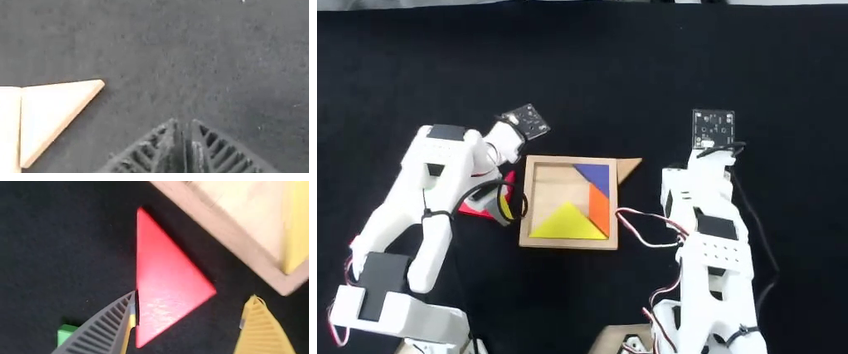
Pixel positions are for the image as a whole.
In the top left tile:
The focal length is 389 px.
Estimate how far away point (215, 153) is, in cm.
11.5
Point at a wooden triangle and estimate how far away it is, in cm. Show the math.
Location: (51, 111)
Edges: (22, 87), (65, 127)
Size in the image = √((65 − 22)² + (127 − 87)²) = 59 px
Physical size ≈ 2.6 cm
Depth = focal length × physical size / size in the image = 389 × 2.6 / 59 = 17.1 cm
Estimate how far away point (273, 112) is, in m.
0.185
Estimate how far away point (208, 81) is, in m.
0.187
